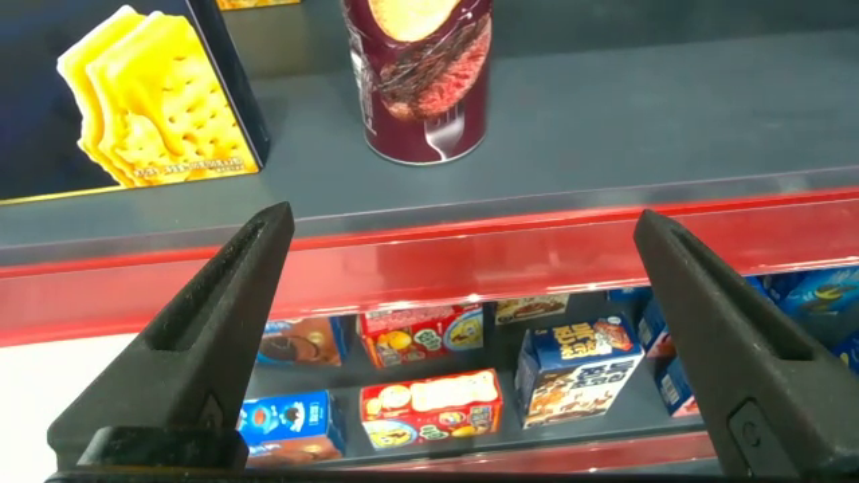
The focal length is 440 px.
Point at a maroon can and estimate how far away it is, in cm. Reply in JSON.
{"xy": [419, 39], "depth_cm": 16.9}
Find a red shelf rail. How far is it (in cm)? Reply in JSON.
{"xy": [561, 250], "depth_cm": 20.1}
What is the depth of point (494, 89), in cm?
25.8
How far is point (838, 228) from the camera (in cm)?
20.2
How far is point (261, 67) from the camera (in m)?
0.290
